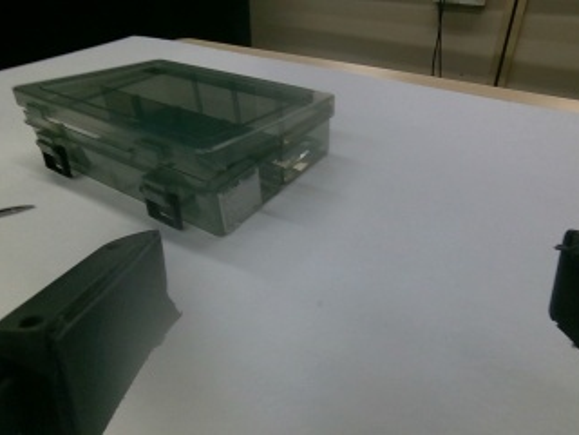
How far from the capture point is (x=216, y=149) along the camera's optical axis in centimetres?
21.1

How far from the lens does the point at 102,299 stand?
0.222 ft

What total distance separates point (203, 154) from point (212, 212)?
0.037 metres

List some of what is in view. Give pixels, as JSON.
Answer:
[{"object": "box", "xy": [178, 127]}]

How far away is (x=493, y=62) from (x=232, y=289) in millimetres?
1470

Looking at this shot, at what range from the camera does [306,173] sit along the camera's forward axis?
294 millimetres

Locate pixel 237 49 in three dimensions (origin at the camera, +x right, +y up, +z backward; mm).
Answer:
(-85, 280, -664)

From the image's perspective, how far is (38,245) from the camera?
247 millimetres

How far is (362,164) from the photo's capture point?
11.84 inches

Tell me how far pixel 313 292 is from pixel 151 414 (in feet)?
0.290

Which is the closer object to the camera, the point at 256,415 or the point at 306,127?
the point at 256,415

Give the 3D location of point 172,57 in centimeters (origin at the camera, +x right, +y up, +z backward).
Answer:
(-16.1, 22.3, -56.0)

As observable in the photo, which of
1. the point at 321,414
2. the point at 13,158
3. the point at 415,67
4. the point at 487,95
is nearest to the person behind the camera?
the point at 321,414

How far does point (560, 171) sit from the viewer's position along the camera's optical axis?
0.274 meters

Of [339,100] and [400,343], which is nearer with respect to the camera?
[400,343]

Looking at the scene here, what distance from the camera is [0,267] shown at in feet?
0.765

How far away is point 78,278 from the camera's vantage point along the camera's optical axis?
0.071 meters

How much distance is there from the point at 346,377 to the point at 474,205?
0.151 m
